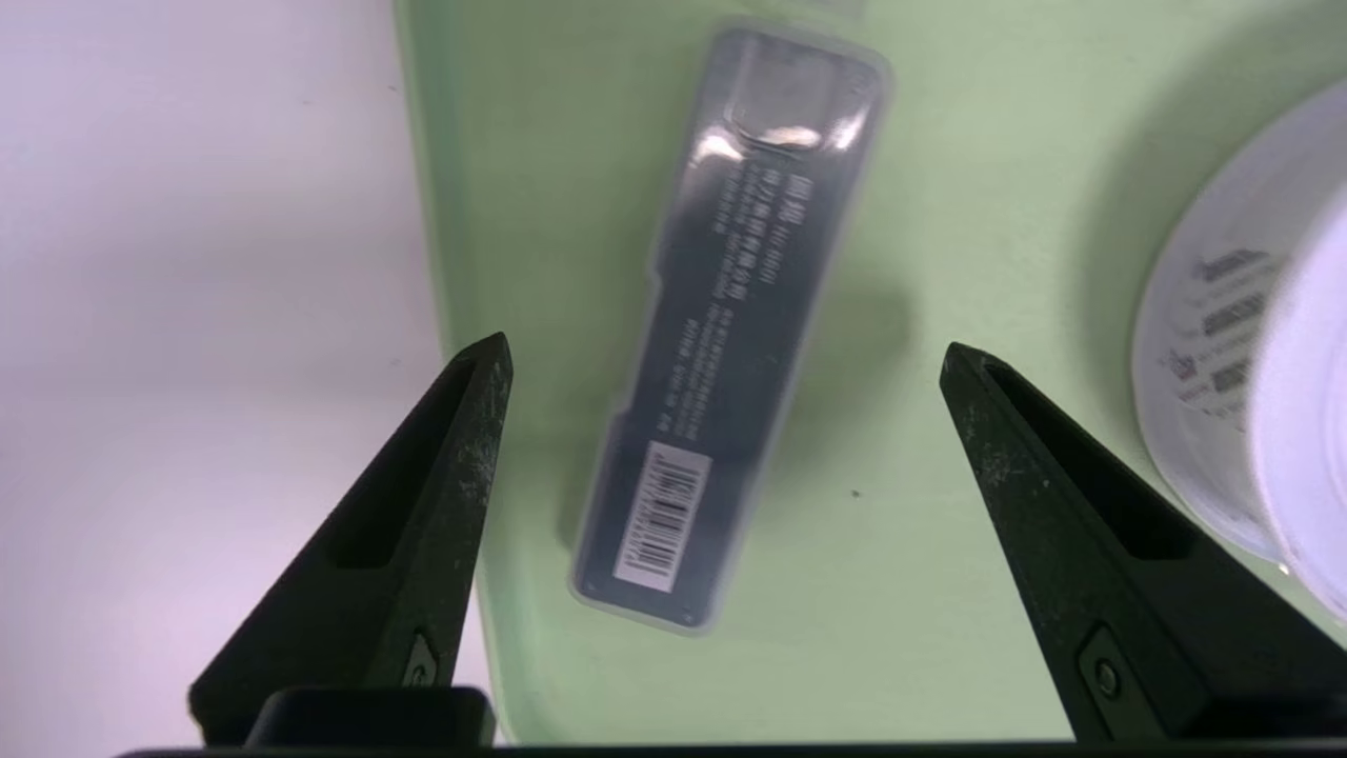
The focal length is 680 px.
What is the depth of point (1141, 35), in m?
0.124
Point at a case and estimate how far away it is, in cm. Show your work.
Location: (737, 326)
Opposite edges: (653, 303), (800, 348)
Apparent span = √((800 - 653)² + (348 - 303)²) = 154 px
Actual span ≈ 3.2 cm
Distance = focal length × actual span / apparent span = 680 × 3.2 / 154 = 14.1 cm
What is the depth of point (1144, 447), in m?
0.143
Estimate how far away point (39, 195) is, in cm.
16.3
